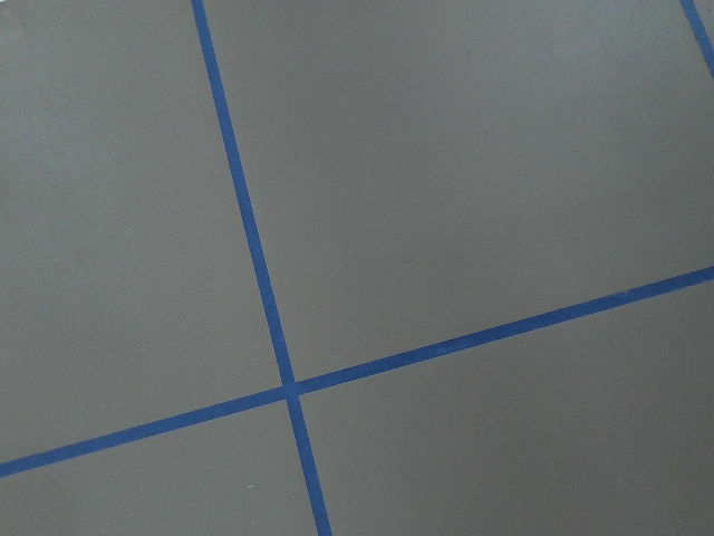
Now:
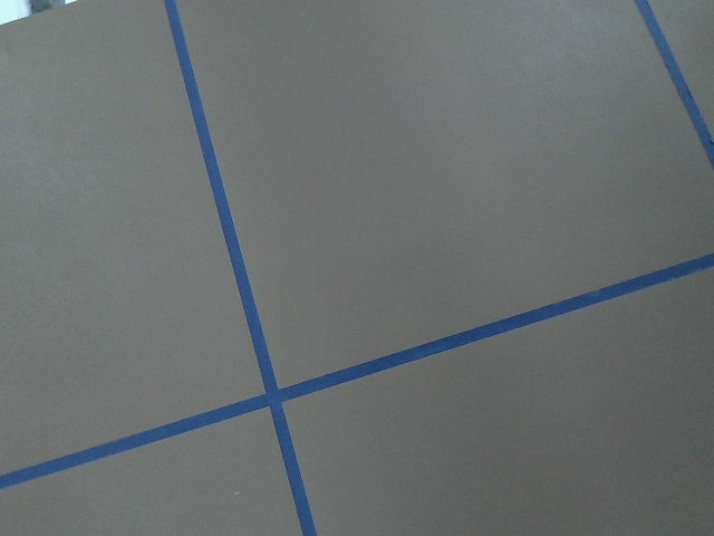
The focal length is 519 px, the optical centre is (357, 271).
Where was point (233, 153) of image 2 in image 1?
[254, 137]
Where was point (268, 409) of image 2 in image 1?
[285, 402]
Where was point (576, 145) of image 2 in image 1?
[609, 140]
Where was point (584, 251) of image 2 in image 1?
[614, 250]
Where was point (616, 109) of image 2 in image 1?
[652, 104]
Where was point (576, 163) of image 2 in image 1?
[608, 158]
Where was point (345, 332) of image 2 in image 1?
[365, 325]
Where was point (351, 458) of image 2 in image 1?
[369, 455]
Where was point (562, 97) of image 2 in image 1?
[597, 89]
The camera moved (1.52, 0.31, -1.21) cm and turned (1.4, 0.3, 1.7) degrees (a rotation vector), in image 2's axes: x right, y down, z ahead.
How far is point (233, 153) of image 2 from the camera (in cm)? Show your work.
Same point in image 1: (254, 137)
Lens distortion: small
Corrected for the turn = (254, 137) rotated by (-1.4, -0.3, -1.7) degrees = (248, 153)
Disparity in x = 248 - 233 = 15 px
Pixels from centre = 248 - 357 = -109 px
Depth = (focal length * move right - pixels from centre * move ahead) / disparity = (519 * 1.52 - (-109) * (-1.21)) / 15 = (788.88 - 131.89) / 15 = 656.99 / 15 = 43.8 cm
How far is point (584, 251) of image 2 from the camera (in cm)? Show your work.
Same point in image 1: (614, 250)
Lens distortion: small
Corrected for the turn = (614, 250) rotated by (-1.4, -0.3, -1.7) degrees = (610, 255)
Disparity in x = 610 - 584 = 26 px
Pixels from centre = 610 - 357 = 253 px
Depth = (focal length * move right - pixels from centre * move ahead) / disparity = (519 * 1.52 - 253 * (-1.21)) / 26 = (788.88 - (-306.13)) / 26 = 1095.01 / 26 = 42.1 cm
